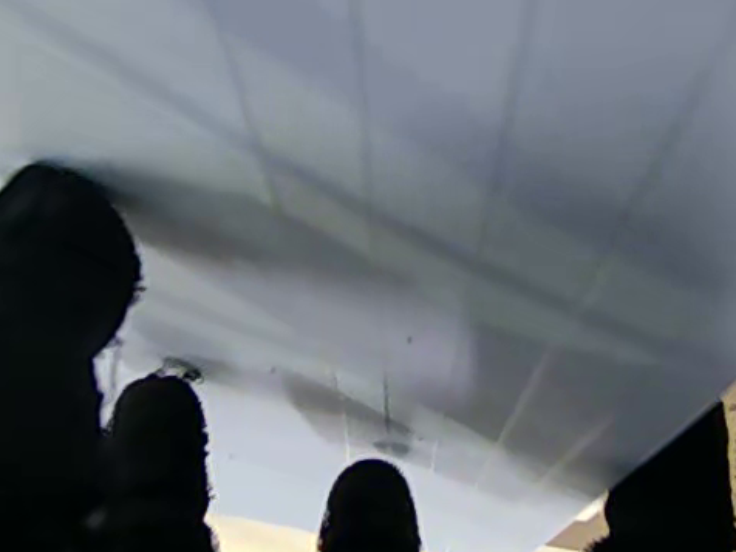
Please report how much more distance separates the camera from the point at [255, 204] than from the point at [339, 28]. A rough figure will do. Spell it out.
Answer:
Three centimetres.
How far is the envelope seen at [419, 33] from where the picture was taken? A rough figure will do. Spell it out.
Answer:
Eight centimetres.
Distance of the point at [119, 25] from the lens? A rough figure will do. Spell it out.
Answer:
Nine centimetres.
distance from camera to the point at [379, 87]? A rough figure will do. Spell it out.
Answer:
Nine centimetres.
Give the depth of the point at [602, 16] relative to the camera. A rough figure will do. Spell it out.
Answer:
Seven centimetres.
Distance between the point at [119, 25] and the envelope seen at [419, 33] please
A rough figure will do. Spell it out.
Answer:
Three centimetres.
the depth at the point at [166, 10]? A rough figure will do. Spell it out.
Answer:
Eight centimetres.
